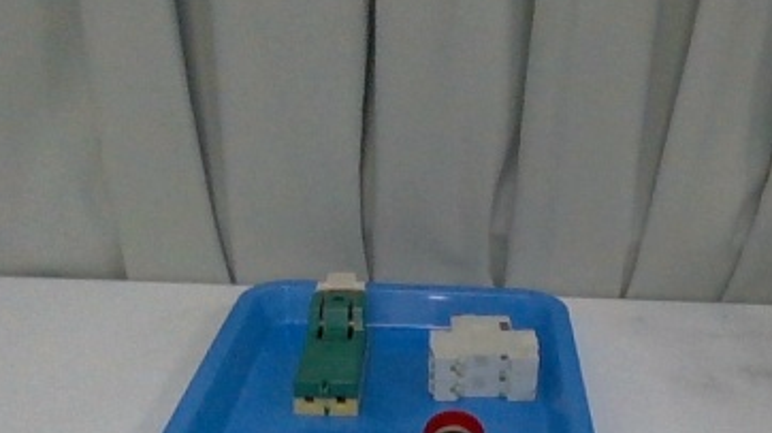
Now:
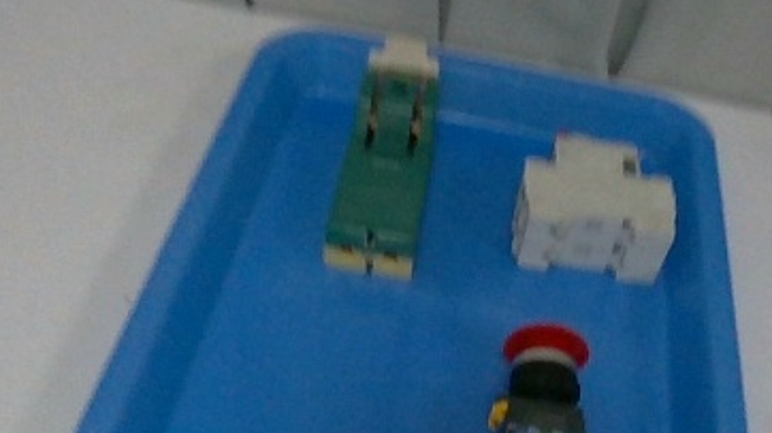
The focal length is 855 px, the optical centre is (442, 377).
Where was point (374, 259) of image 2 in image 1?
[329, 404]
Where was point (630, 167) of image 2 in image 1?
[504, 326]
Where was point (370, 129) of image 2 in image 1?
[319, 327]
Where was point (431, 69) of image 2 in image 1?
[360, 286]
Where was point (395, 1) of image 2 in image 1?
[334, 261]
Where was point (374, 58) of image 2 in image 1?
[320, 287]
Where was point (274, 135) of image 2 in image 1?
[254, 346]
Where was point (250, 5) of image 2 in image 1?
[233, 281]
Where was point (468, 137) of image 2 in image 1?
[394, 336]
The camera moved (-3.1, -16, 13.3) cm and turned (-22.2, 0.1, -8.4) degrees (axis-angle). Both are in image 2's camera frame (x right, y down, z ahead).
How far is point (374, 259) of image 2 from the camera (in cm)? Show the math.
In image 1: (329, 404)
Lens distortion: small
Without the rotation = (329, 404) rotated by (22.2, -0.1, 8.4) degrees = (342, 42)
Parallax in y = 42 - 259 = -217 px
Pixels from centre = 42 - 377 = -335 px
Depth = (focal length · move down - pixels from centre · move ahead) / parallax = (855 · (-16) - (-335) · 13.3) / (-217) = (-13680 - (-4455.5)) / (-217) = -9224.5 / (-217) = 42.5 cm
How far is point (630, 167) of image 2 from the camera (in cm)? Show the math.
In image 1: (504, 326)
Lens distortion: small
Without the rotation = (504, 326) rotated by (22.2, -0.1, 8.4) degrees = (543, -20)
Parallax in y = -20 - 167 = -187 px
Pixels from centre = -20 - 377 = -397 px
Depth = (focal length · move down - pixels from centre · move ahead) / parallax = (855 · (-16) - (-397) · 13.3) / (-187) = (-13680 - (-5280.1)) / (-187) = -8399.9 / (-187) = 44.9 cm
